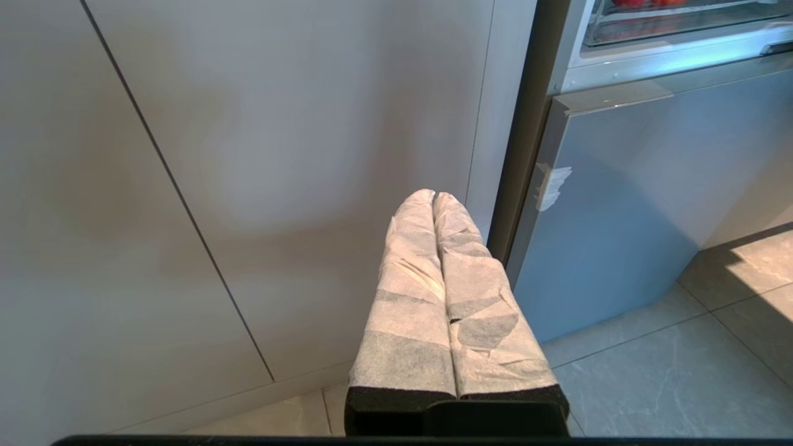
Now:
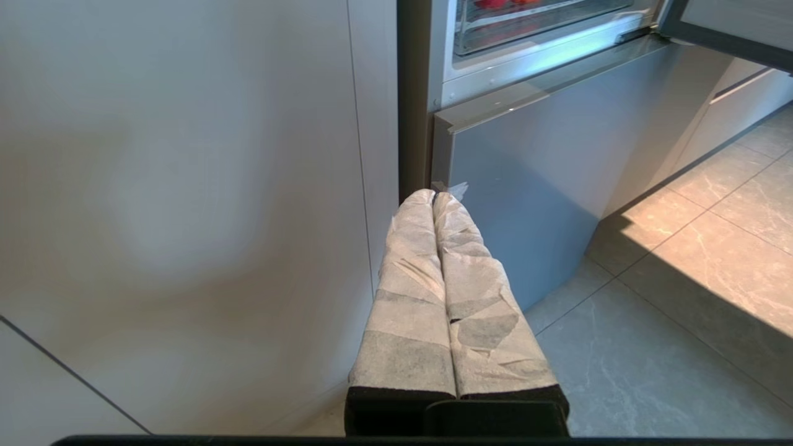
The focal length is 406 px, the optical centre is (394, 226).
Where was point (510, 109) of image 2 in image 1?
[629, 103]
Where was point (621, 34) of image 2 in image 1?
[770, 45]
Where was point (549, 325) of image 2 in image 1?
[623, 342]
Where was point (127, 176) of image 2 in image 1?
[295, 107]
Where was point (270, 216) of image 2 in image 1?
[389, 166]
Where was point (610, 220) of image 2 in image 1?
[715, 252]
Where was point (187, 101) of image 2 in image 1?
[352, 52]
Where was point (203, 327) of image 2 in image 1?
[314, 253]
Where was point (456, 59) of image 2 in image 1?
[584, 49]
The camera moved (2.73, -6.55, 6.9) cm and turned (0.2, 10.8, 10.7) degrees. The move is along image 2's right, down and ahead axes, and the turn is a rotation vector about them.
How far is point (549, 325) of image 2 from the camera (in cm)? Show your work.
Same point in image 1: (623, 342)
Lens distortion: small
Without the rotation = (623, 342) rotated by (-0.2, -10.8, -10.7) degrees = (547, 300)
Disparity in y = 300 − 325 = -25 px
Pixels from centre = 300 − 226 = 74 px
Depth = (focal length × move down − pixels from centre × move ahead) / disparity = (406 × (-6.55) − 74 × 6.9) / (-25) = (-2659.3 − 510.6) / (-25) = -3169.9 / (-25) = 126.8 cm
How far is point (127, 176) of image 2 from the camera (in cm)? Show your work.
Same point in image 1: (295, 107)
Lens distortion: small
Without the rotation = (295, 107) rotated by (-0.2, -10.8, -10.7) degrees = (187, 129)
Disparity in x = 187 − 127 = 60 px
Pixels from centre = 187 − 394 = -207 px
Depth = (focal length × move right − pixels from centre × move ahead) / disparity = (406 × 2.73 − (-207) × 6.9) / 60 = (1108.38 − (-1428.3)) / 60 = 2536.68 / 60 = 42.3 cm
